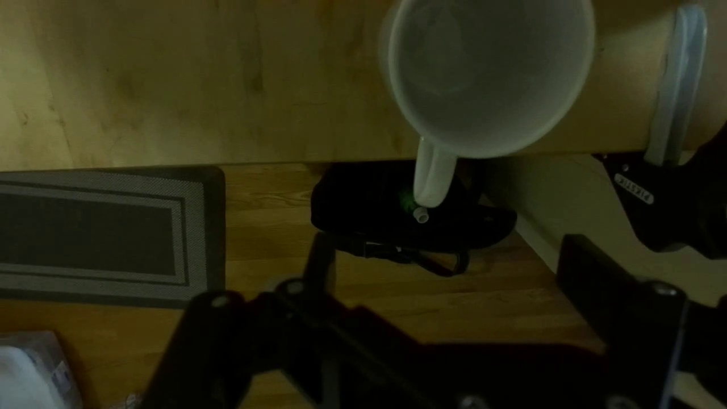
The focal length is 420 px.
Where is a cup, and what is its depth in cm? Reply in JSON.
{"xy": [494, 74], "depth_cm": 23.4}
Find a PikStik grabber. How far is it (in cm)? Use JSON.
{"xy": [670, 199], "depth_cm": 26.1}
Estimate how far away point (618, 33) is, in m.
0.256
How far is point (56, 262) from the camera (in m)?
1.195
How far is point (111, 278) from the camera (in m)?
1.234
